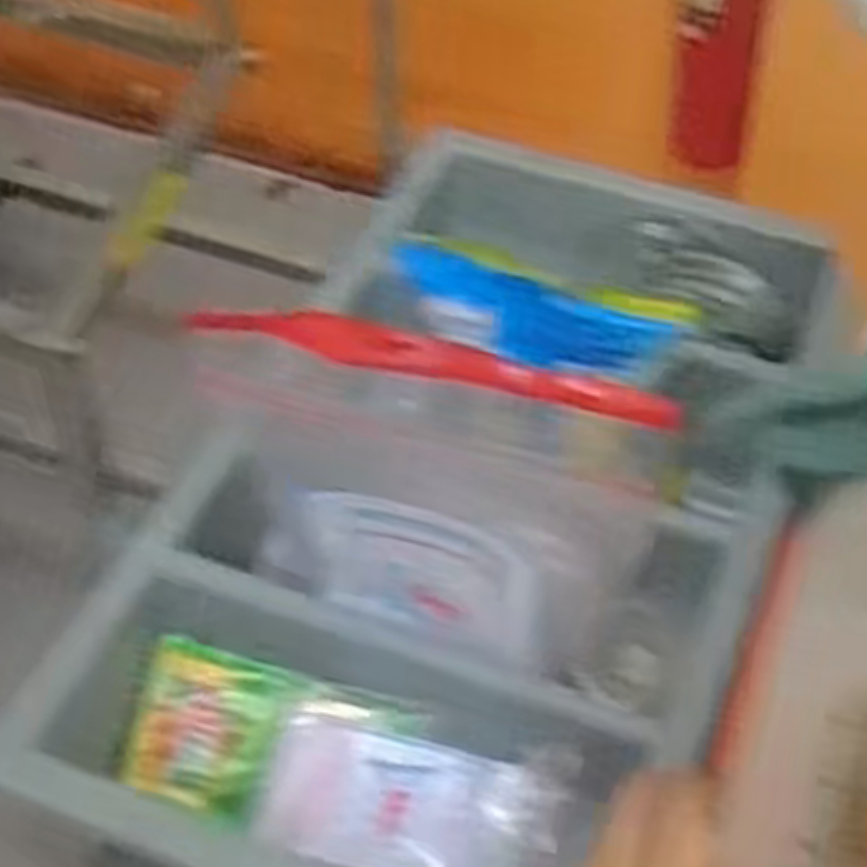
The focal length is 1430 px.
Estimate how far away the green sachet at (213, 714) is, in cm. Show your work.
Endpoints: (235, 652), (183, 807)
Physical size ≈ 7.8 cm
Size in pixels = √((235 − 183)² + (807 − 652)²) = 163 px
Depth = focal length × physical size / size in pixels = 1430 × 7.8 / 163 = 68.4 cm
